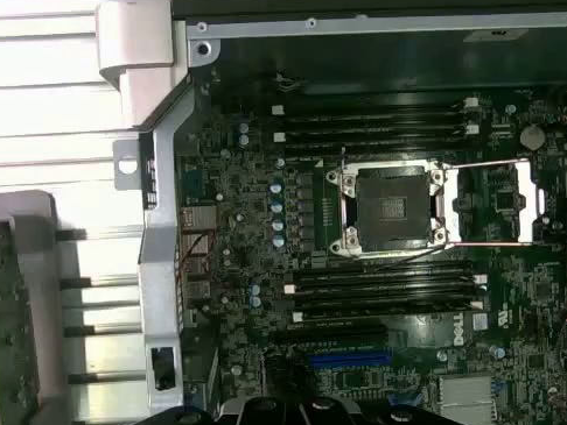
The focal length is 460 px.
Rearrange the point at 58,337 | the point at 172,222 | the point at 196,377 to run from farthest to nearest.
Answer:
the point at 58,337, the point at 196,377, the point at 172,222

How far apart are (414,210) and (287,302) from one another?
0.404 feet

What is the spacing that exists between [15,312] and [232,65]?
23.0 centimetres

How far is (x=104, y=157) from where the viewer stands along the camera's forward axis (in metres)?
0.368

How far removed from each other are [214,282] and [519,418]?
27.3 centimetres

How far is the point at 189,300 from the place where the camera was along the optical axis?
335 millimetres

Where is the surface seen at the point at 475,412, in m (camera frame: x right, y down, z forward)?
(0.154, 0.161, 0.366)

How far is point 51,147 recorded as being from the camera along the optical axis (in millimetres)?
365

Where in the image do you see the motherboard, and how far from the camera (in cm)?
(243, 179), 35.8 cm

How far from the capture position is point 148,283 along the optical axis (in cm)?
20.5

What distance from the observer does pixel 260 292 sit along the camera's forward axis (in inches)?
14.10

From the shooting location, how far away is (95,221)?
1.205 feet

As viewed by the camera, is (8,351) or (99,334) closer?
(8,351)

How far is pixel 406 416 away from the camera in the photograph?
103mm

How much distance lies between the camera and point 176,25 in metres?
0.208

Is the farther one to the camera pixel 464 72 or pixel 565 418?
pixel 565 418

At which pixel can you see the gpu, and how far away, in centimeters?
(7, 335), 30.0 centimeters

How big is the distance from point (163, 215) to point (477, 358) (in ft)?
0.938

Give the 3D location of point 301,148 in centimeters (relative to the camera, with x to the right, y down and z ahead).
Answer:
(1.4, -4.9, 35.9)
